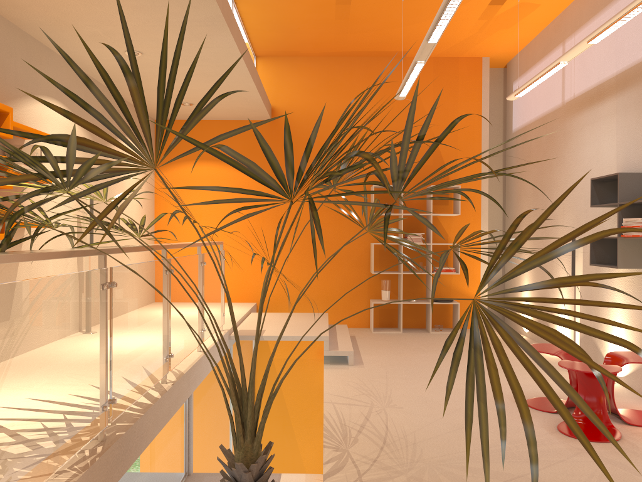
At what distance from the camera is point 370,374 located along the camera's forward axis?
526cm

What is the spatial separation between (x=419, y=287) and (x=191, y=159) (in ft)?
12.2

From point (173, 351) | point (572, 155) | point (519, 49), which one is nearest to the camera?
point (173, 351)

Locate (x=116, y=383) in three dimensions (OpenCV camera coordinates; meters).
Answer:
(-0.99, 0.69, 2.69)

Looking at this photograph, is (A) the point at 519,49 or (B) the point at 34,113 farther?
(A) the point at 519,49

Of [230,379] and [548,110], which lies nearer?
[230,379]

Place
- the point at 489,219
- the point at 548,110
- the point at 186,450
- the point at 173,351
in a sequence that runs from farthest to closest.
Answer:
1. the point at 489,219
2. the point at 548,110
3. the point at 186,450
4. the point at 173,351

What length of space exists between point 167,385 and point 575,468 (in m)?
2.50

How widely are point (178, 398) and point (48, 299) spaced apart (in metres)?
1.89

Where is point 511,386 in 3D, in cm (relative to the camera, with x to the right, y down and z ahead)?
(54, 42, 159)

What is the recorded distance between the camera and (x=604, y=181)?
5035mm

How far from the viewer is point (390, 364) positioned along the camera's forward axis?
5.70 m

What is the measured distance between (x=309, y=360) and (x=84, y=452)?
560cm

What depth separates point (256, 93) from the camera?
253 inches

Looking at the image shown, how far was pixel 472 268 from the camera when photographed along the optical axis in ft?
25.9

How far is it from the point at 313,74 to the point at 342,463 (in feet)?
19.5

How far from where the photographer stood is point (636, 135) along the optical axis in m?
4.75

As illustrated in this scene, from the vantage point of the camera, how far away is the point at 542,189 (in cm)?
680

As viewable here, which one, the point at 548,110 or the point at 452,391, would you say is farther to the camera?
the point at 548,110

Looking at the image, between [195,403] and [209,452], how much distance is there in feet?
2.60

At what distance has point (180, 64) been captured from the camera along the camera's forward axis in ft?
17.6

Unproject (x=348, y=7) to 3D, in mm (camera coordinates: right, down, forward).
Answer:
(303, -2595, 6177)

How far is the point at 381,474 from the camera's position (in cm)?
307
